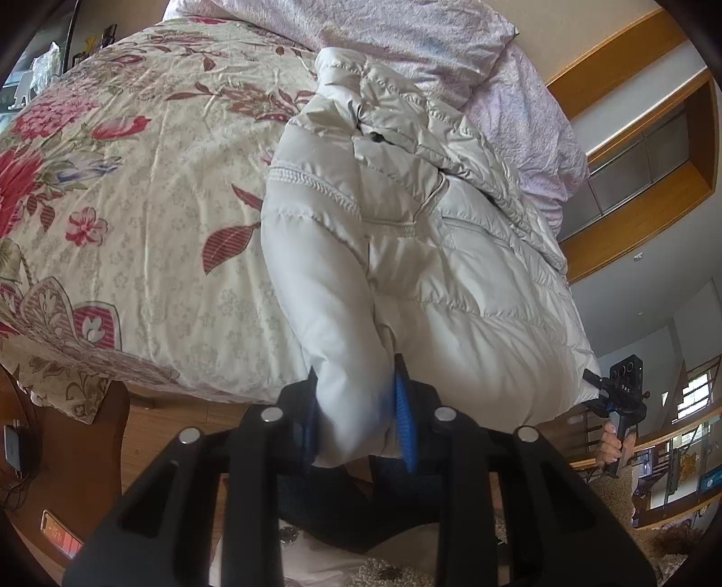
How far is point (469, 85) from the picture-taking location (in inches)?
17.33

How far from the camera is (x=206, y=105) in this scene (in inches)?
6.41

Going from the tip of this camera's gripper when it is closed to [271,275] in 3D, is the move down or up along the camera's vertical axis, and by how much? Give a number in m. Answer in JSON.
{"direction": "up", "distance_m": 0.044}

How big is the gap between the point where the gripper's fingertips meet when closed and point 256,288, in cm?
6.6

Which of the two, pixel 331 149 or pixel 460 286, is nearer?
pixel 331 149

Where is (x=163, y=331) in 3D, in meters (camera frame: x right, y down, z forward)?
(-0.087, 0.016, 0.100)

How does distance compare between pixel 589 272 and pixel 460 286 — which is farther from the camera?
pixel 589 272

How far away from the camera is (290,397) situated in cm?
8.6

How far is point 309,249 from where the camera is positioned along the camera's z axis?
0.120m

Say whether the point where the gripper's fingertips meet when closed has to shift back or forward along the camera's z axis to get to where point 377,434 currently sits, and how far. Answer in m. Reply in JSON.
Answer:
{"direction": "back", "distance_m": 0.030}

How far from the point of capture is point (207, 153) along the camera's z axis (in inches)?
5.80

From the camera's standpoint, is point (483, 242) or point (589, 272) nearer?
point (483, 242)

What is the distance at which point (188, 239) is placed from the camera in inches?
4.81

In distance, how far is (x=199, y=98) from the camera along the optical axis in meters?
0.161

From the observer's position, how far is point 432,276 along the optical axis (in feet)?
0.580

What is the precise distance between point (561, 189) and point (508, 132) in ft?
1.015

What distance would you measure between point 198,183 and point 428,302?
0.524 ft

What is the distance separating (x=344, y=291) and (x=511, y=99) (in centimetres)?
67.4

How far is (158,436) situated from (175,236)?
2.383 ft

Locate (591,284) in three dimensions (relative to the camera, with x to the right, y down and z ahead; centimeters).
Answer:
(171.8, -7.8, 152.1)

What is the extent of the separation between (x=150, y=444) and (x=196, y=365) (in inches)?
28.49

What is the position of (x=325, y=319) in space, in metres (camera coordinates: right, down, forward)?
(-0.013, 0.010, 0.106)

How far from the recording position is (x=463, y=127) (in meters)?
0.302

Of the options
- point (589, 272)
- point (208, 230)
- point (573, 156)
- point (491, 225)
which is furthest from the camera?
point (589, 272)

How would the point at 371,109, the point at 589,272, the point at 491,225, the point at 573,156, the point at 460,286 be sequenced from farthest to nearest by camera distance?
the point at 589,272, the point at 573,156, the point at 491,225, the point at 371,109, the point at 460,286

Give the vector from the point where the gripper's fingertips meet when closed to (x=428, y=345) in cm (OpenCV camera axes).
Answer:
(4.0, -0.5, 2.5)

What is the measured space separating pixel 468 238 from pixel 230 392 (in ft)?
0.731
